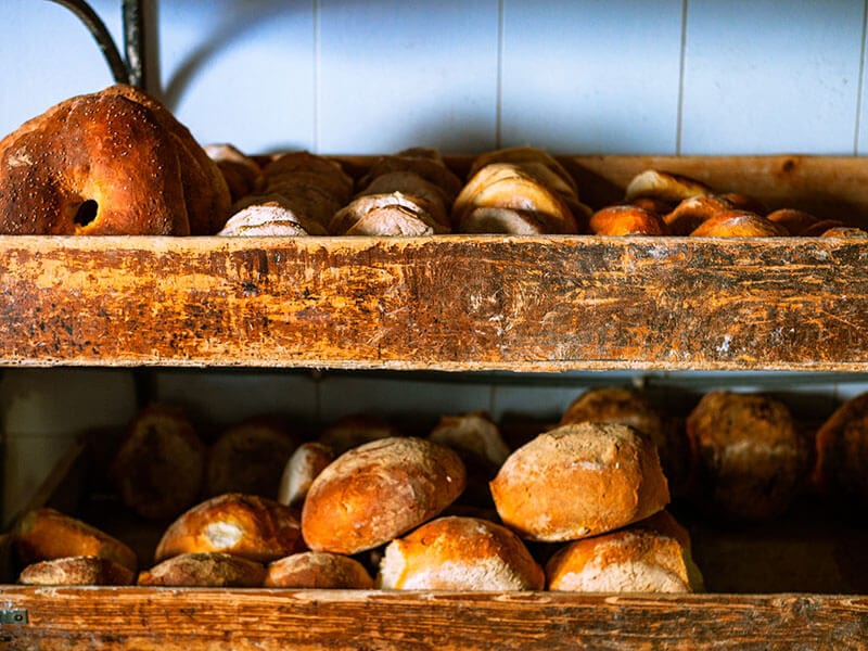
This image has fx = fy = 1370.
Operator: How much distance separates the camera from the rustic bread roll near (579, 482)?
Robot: 54.2 inches.
